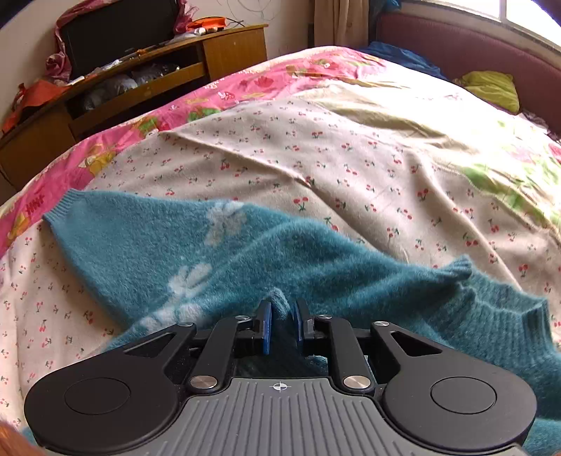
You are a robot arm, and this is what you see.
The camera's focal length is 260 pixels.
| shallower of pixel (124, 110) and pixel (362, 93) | pixel (362, 93) |
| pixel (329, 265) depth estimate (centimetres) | 20 |
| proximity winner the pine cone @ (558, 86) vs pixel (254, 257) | Not in the image. |
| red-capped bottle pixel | Not visible. |
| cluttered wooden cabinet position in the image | (140, 81) |
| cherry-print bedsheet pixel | (351, 158) |
